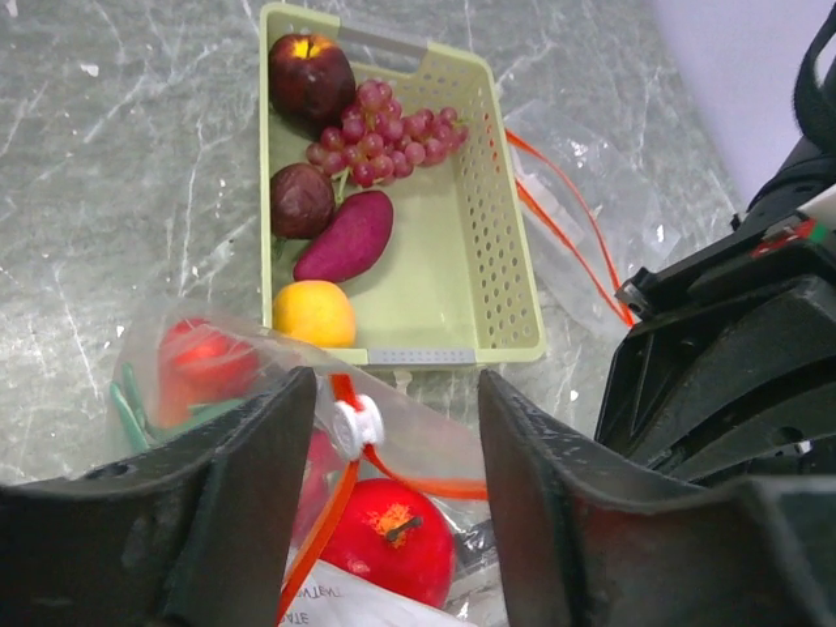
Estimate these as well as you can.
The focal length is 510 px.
> Give your best guess for how wide the red apple near (311, 81) is.
about 7 cm
> How far is the red apple near (311, 81) from the pale green tray near (448, 299)?
about 21 cm
> Is the red apple near (311, 81) nearer the camera than the food near (393, 538), or is it the reverse?
the food
